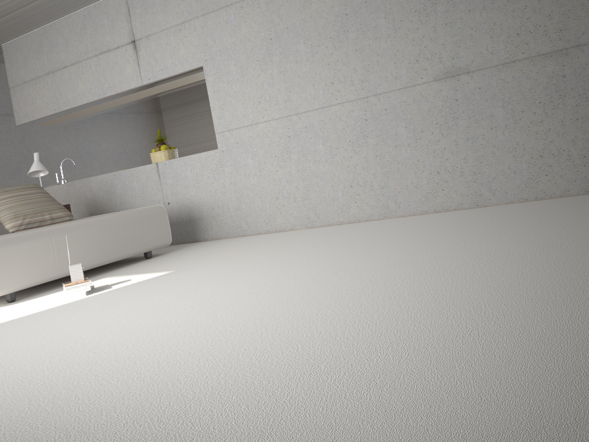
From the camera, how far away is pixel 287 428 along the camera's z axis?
1515 millimetres

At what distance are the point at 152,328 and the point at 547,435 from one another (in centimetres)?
202

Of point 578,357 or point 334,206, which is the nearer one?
point 578,357

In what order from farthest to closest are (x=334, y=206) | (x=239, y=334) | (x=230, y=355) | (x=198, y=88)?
(x=198, y=88) → (x=334, y=206) → (x=239, y=334) → (x=230, y=355)

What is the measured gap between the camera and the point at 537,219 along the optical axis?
3.98m

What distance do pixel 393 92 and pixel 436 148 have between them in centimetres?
67

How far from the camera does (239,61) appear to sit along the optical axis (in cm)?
616

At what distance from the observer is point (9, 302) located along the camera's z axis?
15.4 ft

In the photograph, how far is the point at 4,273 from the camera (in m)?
4.56

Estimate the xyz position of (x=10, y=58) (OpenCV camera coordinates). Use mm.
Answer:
(-4015, -2293, 8002)

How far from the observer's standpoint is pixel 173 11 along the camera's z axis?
6.49 metres

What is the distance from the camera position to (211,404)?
1.76 metres

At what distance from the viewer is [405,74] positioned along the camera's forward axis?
5.30 meters

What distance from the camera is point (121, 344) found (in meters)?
2.68

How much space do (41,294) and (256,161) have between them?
2.53m

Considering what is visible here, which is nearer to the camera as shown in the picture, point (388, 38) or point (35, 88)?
point (388, 38)

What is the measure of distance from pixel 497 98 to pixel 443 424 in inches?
162

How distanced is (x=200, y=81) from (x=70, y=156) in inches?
152

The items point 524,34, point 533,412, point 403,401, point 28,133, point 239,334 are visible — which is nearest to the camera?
point 533,412

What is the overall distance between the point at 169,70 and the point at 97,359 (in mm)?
4796

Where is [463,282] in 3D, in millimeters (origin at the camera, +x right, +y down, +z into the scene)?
(751, 271, 2648)

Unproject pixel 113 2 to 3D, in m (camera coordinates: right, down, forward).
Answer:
(-2.22, -2.68, 6.90)

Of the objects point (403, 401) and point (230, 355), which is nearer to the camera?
point (403, 401)
